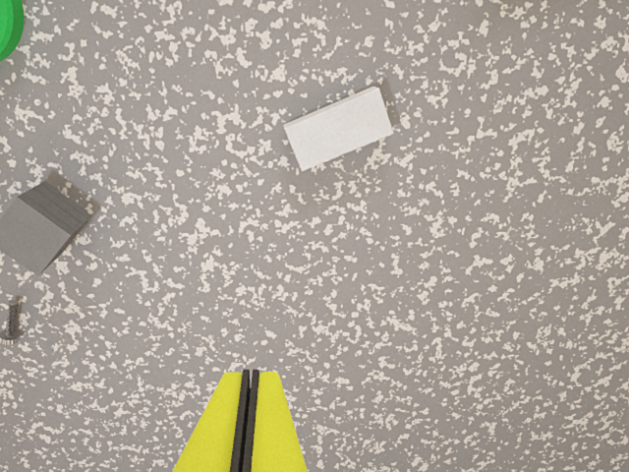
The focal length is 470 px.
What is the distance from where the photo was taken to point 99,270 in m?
0.445

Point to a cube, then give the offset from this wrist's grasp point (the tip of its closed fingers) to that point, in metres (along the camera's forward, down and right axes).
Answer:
[38,227], offset (0.252, -0.046, -0.213)

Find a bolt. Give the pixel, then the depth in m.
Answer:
(10, 330), 0.446 m

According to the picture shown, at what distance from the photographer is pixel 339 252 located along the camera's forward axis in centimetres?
46.0

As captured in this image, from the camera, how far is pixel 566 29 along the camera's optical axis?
0.404 metres

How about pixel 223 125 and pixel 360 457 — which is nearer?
pixel 223 125

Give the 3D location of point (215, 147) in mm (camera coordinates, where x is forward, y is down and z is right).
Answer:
(412, -80, -89)

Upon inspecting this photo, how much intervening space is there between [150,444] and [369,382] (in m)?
0.263

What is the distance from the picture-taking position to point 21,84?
377mm

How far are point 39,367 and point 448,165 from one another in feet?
1.528

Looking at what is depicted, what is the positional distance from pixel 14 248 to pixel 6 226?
20 millimetres

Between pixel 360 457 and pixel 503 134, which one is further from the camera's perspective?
pixel 360 457

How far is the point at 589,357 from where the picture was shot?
0.533 meters

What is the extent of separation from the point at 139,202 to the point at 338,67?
216mm

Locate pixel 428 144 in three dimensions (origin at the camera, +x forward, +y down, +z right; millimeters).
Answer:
(429, -83, 102)

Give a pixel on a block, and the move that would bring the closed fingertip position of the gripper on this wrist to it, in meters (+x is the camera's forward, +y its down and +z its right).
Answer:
[339, 128], offset (0.272, -0.129, 0.037)

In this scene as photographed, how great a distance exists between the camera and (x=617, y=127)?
439mm

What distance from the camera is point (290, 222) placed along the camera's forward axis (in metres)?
0.444

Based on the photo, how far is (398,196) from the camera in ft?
1.458

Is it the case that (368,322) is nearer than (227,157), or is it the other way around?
(227,157)
